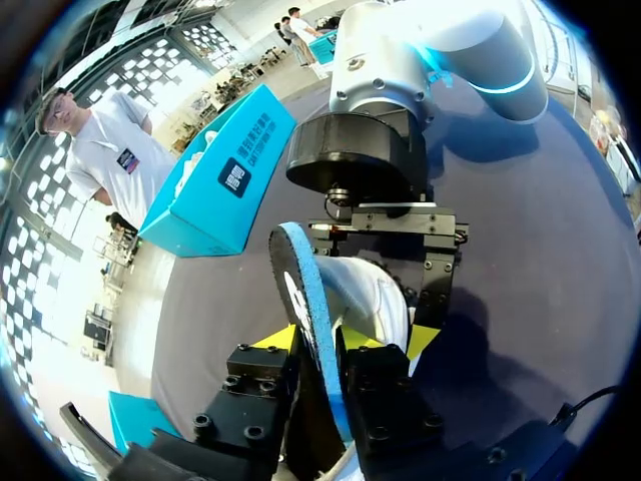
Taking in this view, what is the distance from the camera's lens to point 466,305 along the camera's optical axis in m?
0.14

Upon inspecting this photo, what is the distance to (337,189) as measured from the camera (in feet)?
0.37

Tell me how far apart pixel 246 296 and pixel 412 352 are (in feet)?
0.76

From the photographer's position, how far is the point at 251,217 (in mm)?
349

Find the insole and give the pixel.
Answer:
(306, 302)

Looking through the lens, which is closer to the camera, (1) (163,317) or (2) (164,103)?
(1) (163,317)

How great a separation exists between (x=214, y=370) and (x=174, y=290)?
0.27 m

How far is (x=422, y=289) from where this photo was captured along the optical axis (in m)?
0.12

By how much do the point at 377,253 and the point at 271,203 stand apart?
8.31 inches

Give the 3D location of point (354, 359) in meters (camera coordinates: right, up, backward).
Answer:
(0.014, -0.047, -0.077)

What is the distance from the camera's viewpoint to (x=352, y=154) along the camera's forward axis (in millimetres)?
87

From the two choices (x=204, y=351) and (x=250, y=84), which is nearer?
(x=204, y=351)

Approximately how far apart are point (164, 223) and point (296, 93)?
643mm

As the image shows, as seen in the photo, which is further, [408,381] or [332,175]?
[332,175]

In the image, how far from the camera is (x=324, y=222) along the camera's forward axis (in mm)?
188

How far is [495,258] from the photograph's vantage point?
0.14 meters

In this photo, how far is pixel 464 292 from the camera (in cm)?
15.1

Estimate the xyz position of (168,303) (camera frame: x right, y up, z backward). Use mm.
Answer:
(-378, -145, -422)
